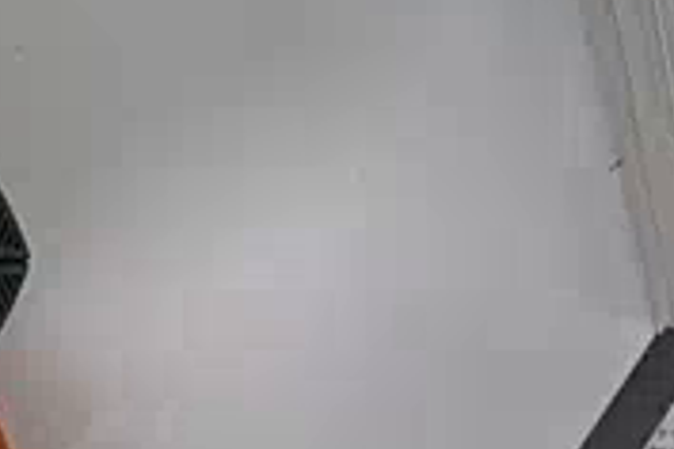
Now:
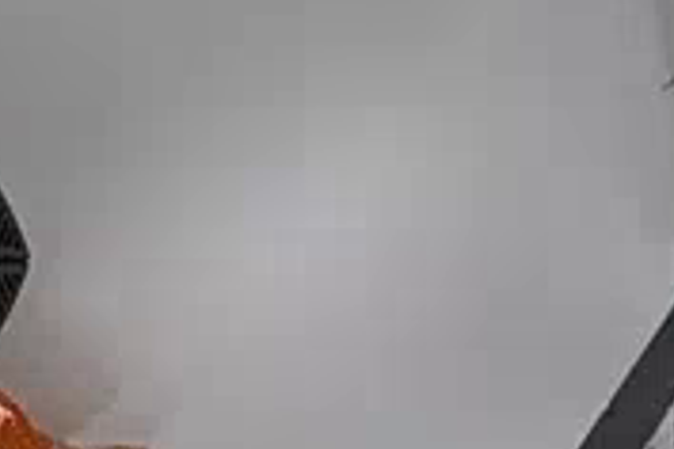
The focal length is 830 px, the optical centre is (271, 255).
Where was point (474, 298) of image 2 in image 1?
[409, 386]
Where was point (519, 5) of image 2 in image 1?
[459, 92]
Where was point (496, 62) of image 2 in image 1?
[434, 149]
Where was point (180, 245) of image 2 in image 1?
[89, 342]
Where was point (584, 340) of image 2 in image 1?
[526, 424]
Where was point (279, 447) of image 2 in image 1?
out of view
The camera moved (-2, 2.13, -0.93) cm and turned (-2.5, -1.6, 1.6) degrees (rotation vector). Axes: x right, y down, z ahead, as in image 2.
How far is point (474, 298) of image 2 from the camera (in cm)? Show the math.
Same point in image 1: (409, 386)
Lens distortion: small
With the camera's turn undone = (409, 386) rotated by (2.5, 1.6, -1.6) degrees = (435, 345)
Shift in y = 345 - 298 = 47 px
Pixels from centre = 345 - 255 = 90 px
Depth = (focal length * move down - pixels from centre * move ahead) / shift = (830 * 2.13 - 90 * (-0.93)) / 47 = (1767.9 - (-83.7)) / 47 = 1851.6 / 47 = 39.4 cm
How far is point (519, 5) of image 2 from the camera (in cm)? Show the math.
Same point in image 1: (459, 92)
Lens distortion: small
With the camera's turn undone = (459, 92) rotated by (2.5, 1.6, -1.6) degrees = (480, 47)
Shift in y = 47 - 5 = 42 px
Pixels from centre = 47 - 255 = -208 px
Depth = (focal length * move down - pixels from centre * move ahead) / shift = (830 * 2.13 - (-208) * (-0.93)) / 42 = (1767.9 - 193.44) / 42 = 1574.46 / 42 = 37.5 cm
